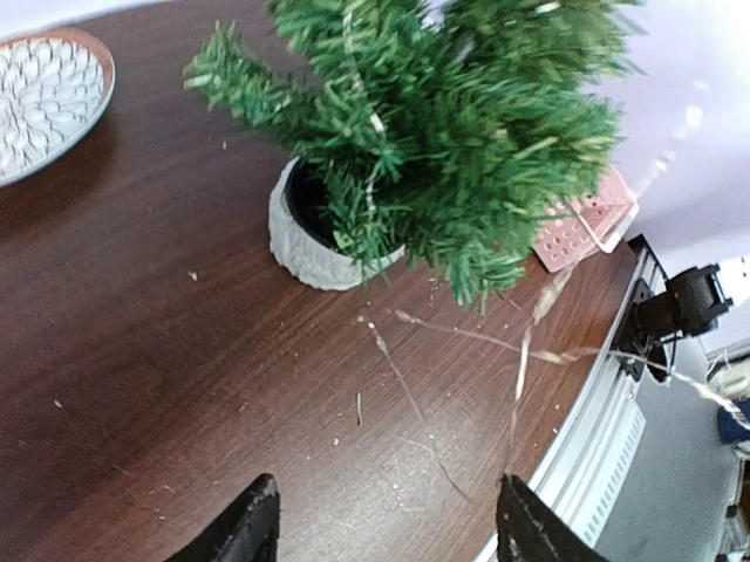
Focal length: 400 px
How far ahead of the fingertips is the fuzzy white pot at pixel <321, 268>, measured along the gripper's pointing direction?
0.189 m
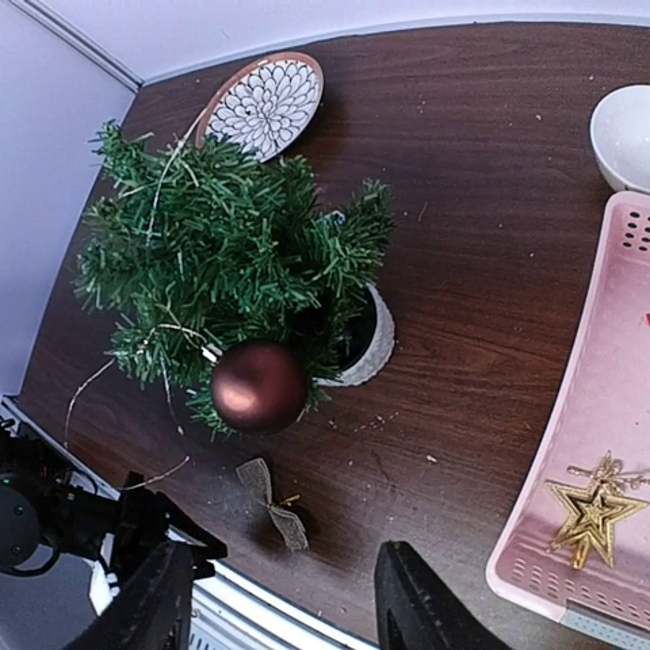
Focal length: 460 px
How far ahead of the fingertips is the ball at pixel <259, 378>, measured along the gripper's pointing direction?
0.119 m
